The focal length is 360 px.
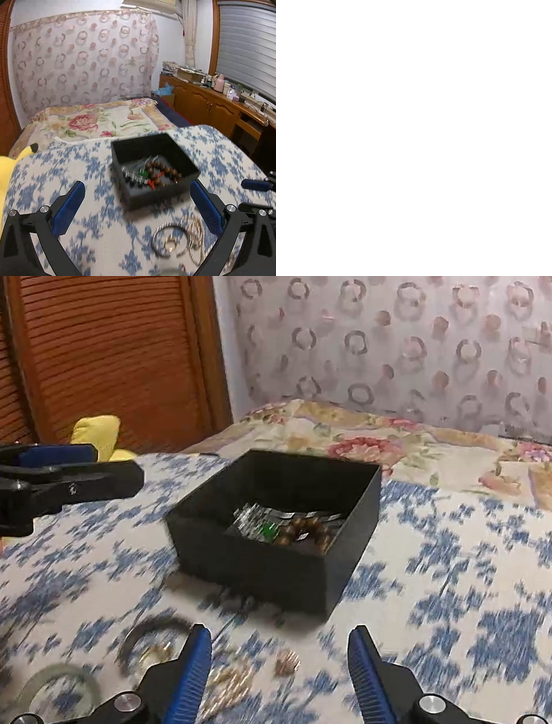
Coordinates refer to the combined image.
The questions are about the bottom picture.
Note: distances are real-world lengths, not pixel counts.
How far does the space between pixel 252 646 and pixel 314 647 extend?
40 millimetres

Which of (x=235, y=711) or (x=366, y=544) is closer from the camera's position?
(x=235, y=711)

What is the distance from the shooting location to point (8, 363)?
690 millimetres

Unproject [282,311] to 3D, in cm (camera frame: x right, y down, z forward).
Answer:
(3.6, -118.3, 200.5)

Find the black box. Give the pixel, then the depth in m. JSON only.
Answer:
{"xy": [276, 527], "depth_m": 0.302}

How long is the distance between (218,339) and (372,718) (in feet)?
7.625

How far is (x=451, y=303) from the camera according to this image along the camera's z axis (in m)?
1.560

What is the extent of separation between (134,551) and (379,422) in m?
1.247

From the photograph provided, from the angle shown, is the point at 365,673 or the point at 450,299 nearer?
the point at 365,673

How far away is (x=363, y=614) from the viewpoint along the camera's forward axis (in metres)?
0.222

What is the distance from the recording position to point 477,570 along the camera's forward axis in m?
0.242

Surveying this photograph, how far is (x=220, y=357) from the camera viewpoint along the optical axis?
6.980 feet

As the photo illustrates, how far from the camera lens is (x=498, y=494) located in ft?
2.806

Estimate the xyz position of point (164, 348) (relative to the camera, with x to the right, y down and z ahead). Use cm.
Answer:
(-39.7, -55.8, 116.3)

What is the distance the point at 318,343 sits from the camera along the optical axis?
2018 millimetres

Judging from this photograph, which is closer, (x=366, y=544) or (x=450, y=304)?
(x=366, y=544)

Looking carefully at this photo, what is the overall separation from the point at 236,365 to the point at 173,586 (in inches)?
89.23

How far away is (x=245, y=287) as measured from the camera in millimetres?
2008
